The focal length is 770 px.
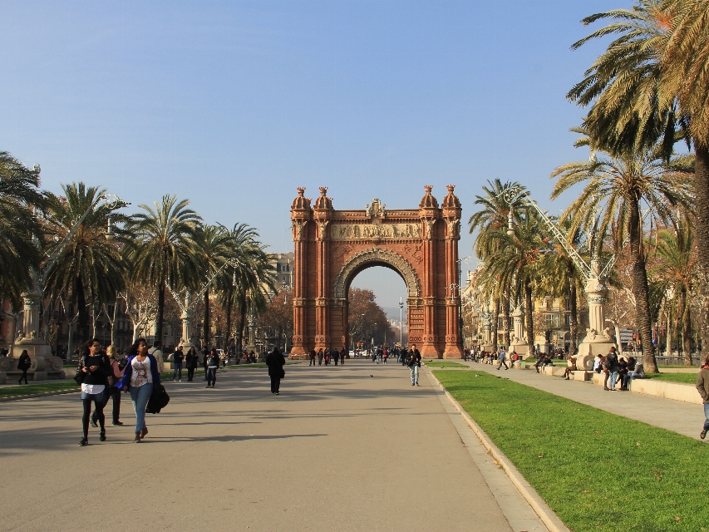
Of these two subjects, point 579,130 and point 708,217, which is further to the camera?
point 579,130

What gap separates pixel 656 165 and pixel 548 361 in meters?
14.0

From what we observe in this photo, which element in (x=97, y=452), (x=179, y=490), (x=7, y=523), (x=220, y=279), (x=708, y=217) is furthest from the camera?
(x=220, y=279)

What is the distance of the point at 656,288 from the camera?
4580cm

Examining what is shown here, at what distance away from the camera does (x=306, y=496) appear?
317 inches

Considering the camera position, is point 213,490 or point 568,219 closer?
point 213,490

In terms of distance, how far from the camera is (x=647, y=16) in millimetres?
24104

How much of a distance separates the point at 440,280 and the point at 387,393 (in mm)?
48765

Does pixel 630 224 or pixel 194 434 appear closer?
pixel 194 434

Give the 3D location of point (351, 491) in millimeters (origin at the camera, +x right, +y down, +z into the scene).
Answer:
(-36, 2453, 8368)

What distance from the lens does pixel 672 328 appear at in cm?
5688

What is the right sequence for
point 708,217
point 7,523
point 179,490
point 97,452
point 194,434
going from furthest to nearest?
point 708,217
point 194,434
point 97,452
point 179,490
point 7,523

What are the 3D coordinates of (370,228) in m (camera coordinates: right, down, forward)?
(1.54, -3.68, 74.93)

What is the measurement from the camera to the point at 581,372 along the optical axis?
1244 inches

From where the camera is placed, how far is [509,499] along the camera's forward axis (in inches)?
319

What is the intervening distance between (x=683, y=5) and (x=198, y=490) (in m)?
17.5

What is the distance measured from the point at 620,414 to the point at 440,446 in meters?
6.20

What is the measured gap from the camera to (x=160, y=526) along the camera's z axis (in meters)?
6.70

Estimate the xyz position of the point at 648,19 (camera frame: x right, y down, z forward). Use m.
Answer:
(9.22, -7.72, 24.03)

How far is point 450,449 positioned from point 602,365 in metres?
18.3

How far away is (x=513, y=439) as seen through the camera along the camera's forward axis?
1209cm

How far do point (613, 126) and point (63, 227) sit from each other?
2677 cm

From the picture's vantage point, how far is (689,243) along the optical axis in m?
39.5
